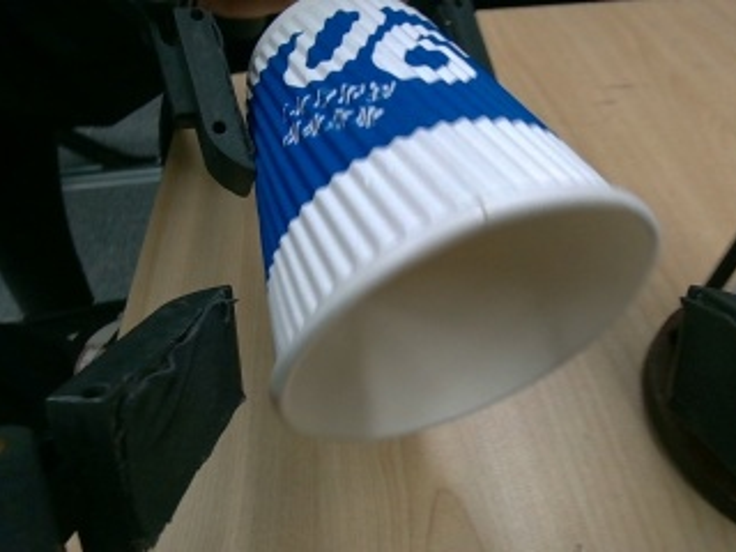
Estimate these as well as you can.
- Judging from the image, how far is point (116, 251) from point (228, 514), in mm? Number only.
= 1079
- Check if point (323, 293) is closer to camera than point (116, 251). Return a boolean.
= True
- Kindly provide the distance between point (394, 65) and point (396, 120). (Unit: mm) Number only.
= 17
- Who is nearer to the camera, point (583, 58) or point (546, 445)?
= point (546, 445)
